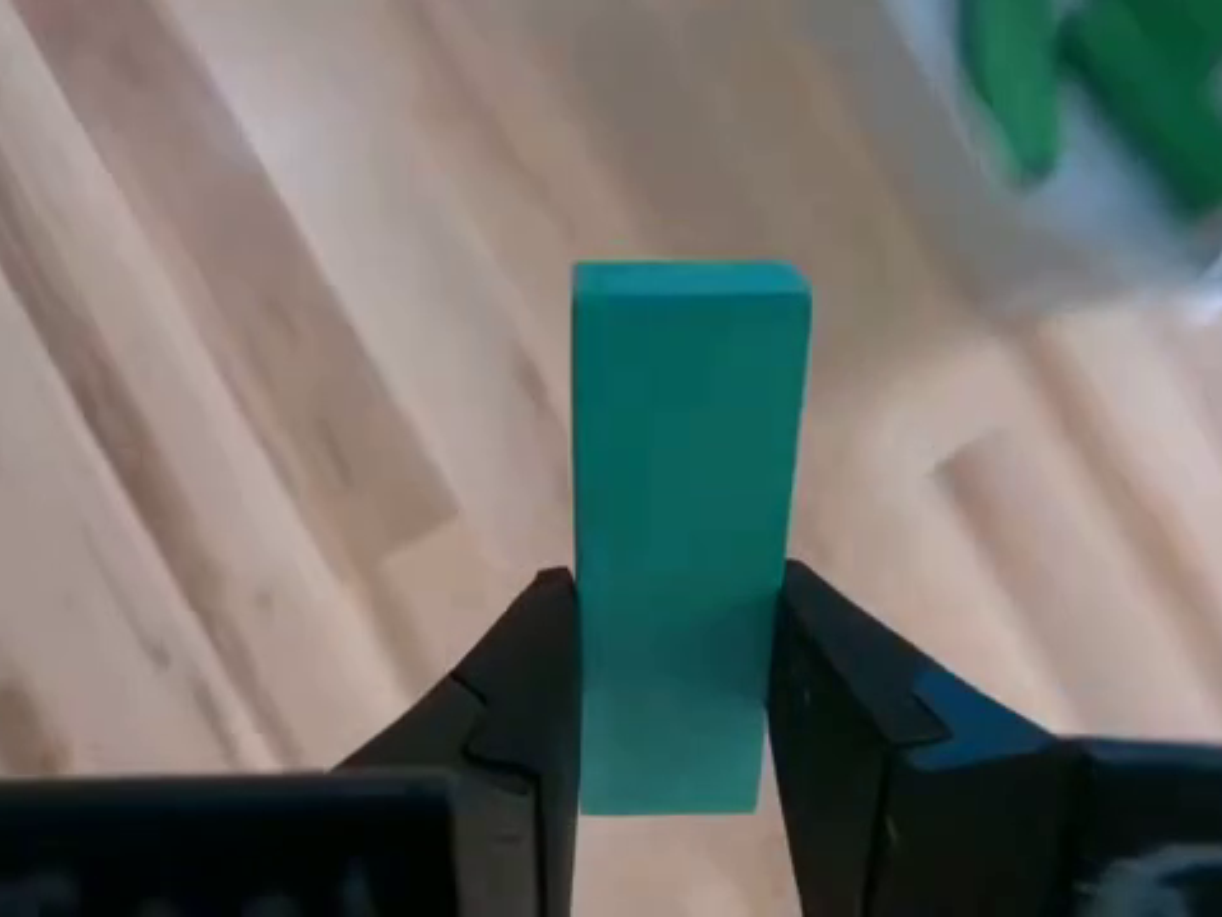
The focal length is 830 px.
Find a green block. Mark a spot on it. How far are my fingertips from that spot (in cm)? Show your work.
Where the fingertips would meet: pixel (665, 601), depth ≈ 10.9 cm
Green block: pixel (688, 329), depth ≈ 8.2 cm
Forward = object depth - fingertip depth = 8.2 - 10.9 = -2.7 cm
Right of the fingertips ≈ 0.0 cm
Down from the fingertips ≈ -3.1 cm
Straight-line distance = sqrt(forward^2 + right^2 + down^2) = sqrt((-2.7)^2 + 0.0^2 + (-3.1)^2) = 4.1 cm
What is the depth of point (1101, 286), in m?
0.269
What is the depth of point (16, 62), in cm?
25.9
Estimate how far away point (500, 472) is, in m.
0.260
